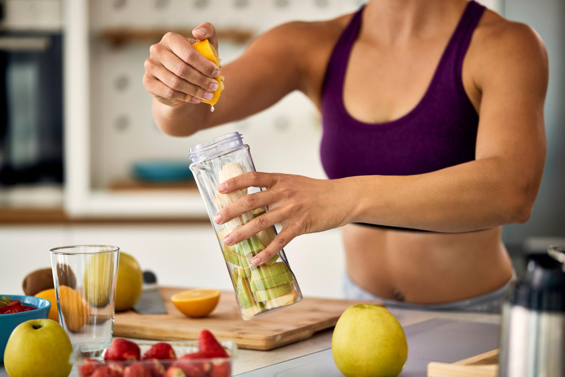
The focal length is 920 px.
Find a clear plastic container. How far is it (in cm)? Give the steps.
Position in the image: (239, 256)
Opposite edges: (210, 141), (271, 312)
Size in pixels = √((271 - 210)² + (312 - 141)²) = 182 px
True size ≈ 20.1 cm
Depth = focal length × true size / size in pixels = 920 × 20.1 / 182 = 101.6 cm
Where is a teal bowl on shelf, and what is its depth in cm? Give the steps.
Position in the image: (162, 170)
Opposite edges: (133, 169), (191, 172)
Size in pixels = √((191 - 133)² + (172 - 169)²) = 58 px
True size ≈ 16.9 cm
Depth = focal length × true size / size in pixels = 920 × 16.9 / 58 = 268.1 cm
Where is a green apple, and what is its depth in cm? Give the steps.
Position in the image: (127, 282)
Opposite edges: (126, 310), (130, 255)
Size in pixels = √((130 - 126)² + (310 - 255)²) = 55 px
True size ≈ 7.3 cm
Depth = focal length × true size / size in pixels = 920 × 7.3 / 55 = 122.1 cm
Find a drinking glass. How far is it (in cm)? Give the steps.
Position in the image: (86, 293)
Opposite edges: (82, 245), (91, 356)
Size in pixels = √((91 - 82)² + (356 - 245)²) = 111 px
True size ≈ 12.2 cm
Depth = focal length × true size / size in pixels = 920 × 12.2 / 111 = 101.1 cm
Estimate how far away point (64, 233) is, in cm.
251.5
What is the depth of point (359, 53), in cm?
146.1
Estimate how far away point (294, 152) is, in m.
2.673
